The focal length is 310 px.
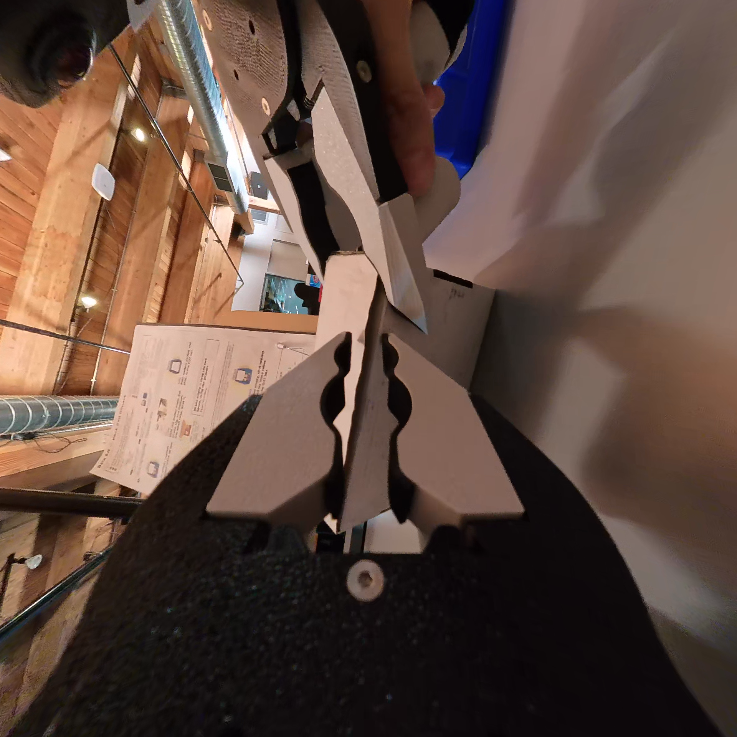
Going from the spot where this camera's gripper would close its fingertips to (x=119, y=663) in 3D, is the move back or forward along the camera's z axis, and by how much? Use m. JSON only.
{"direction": "back", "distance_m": 0.111}

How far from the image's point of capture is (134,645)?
0.142 ft

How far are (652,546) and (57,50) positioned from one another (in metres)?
0.236

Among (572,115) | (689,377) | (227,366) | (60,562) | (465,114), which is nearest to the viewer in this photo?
(689,377)

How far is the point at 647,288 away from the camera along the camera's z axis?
0.370ft

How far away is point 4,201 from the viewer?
2.481 m

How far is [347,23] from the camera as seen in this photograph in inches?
3.61

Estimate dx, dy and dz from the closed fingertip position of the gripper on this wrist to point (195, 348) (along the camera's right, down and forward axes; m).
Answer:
(-0.295, -0.020, 0.377)

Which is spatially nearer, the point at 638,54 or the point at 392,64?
the point at 392,64

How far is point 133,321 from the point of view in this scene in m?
3.973

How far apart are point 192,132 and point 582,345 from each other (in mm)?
6425

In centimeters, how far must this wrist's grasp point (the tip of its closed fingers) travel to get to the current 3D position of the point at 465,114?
25.0

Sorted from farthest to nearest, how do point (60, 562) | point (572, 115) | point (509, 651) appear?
point (60, 562) > point (572, 115) > point (509, 651)

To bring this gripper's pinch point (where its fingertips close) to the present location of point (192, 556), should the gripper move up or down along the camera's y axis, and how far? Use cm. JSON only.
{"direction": "down", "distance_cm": 4.9}

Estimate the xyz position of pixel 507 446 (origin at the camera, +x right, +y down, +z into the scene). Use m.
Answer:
(0.036, 0.020, 0.079)

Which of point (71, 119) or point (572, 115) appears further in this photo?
point (71, 119)

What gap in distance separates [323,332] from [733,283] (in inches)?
6.21

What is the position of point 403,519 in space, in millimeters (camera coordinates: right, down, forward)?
(9, 41, 83)

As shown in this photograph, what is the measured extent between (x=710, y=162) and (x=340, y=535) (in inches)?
78.15

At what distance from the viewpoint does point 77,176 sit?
9.315 ft

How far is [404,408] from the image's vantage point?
0.101m

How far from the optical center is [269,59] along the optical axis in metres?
0.111

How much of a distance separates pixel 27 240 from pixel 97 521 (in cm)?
366.5

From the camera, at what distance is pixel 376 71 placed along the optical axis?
9.9cm

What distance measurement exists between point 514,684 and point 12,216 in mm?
4098

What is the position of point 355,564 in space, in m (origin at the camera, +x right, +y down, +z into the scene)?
(-0.002, 0.033, 0.052)
